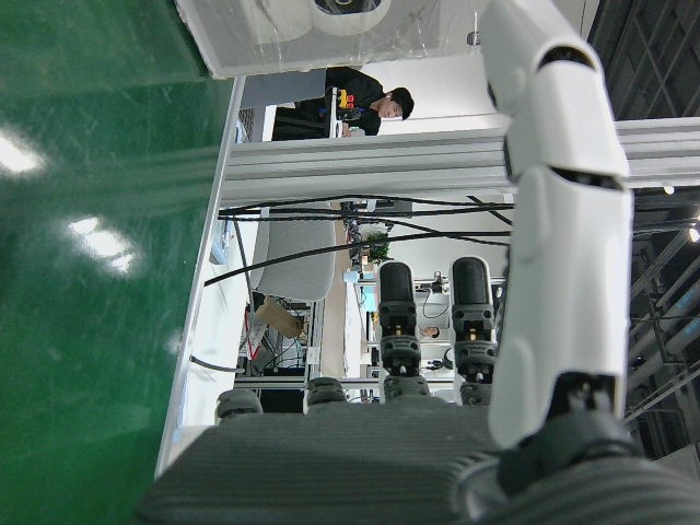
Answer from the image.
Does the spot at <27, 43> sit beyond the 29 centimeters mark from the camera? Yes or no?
no
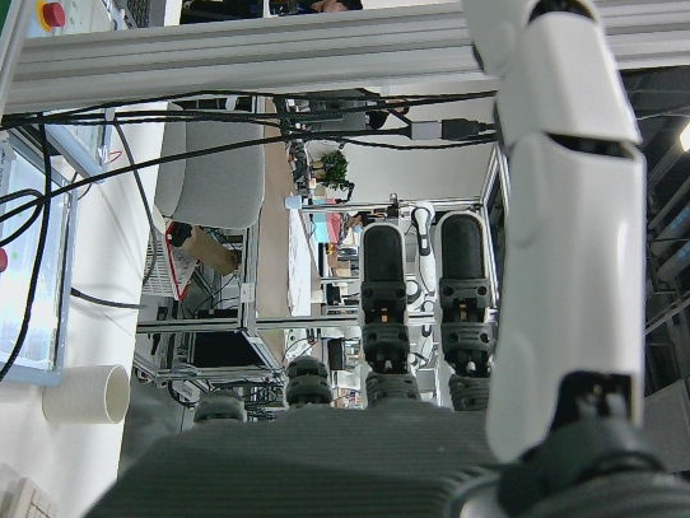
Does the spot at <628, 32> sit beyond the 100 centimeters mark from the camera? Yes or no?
no
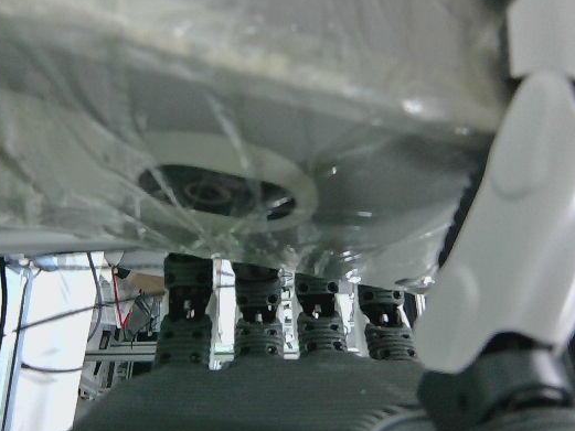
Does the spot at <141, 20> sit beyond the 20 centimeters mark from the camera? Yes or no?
no
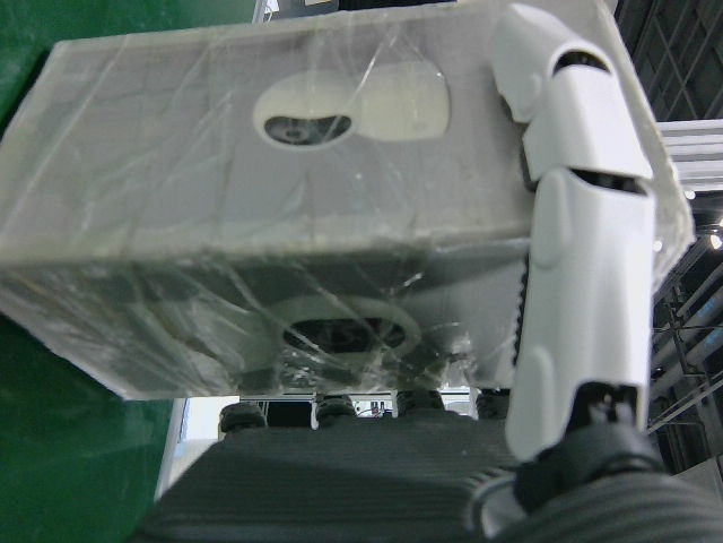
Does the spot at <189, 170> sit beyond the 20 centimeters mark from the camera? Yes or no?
no
